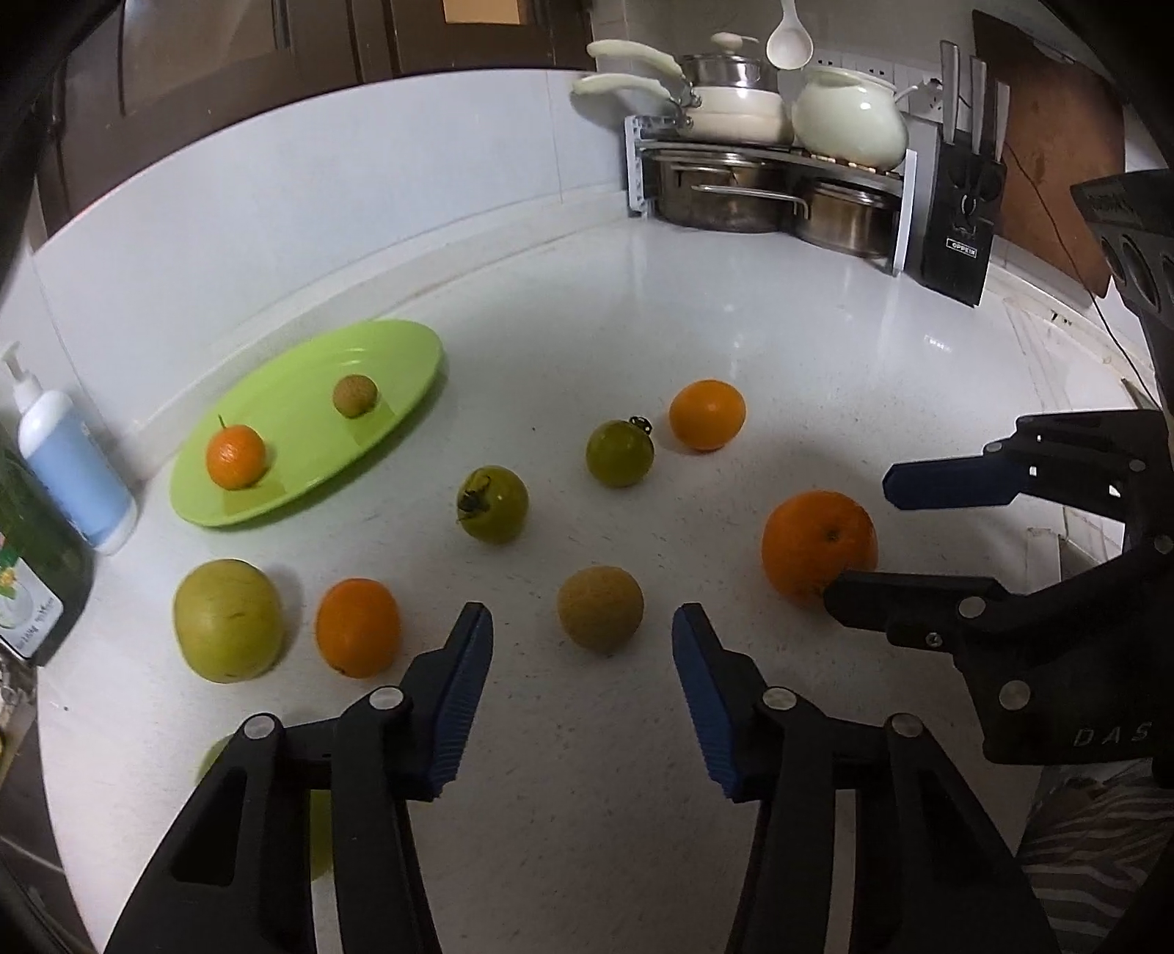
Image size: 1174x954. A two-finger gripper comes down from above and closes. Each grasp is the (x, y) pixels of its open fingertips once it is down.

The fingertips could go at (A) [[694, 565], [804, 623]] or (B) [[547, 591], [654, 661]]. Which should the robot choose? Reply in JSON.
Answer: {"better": "B", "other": "misses"}

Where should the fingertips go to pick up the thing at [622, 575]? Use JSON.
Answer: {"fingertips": [[529, 628], [674, 611]]}

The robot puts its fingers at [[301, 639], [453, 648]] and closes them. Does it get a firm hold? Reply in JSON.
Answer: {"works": true}

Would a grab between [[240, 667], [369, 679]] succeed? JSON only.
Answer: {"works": false, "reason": "finger_hits_object"}

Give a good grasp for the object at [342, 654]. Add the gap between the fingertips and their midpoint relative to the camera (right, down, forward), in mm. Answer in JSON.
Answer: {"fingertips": [[305, 675], [438, 594]], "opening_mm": 63, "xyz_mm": [-78, 51, 147]}

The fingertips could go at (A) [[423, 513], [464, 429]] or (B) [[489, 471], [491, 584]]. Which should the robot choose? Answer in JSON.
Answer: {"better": "B", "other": "misses"}

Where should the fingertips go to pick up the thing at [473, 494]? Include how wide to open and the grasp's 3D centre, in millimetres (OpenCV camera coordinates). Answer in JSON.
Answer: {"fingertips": [[415, 530], [585, 497]], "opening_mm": 73, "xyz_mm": [-34, 6, 185]}

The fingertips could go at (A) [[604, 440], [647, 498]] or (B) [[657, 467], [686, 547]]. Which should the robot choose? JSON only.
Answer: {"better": "A", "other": "finger_hits_object"}

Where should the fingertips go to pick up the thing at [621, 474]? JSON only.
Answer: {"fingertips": [[583, 436], [670, 501]]}

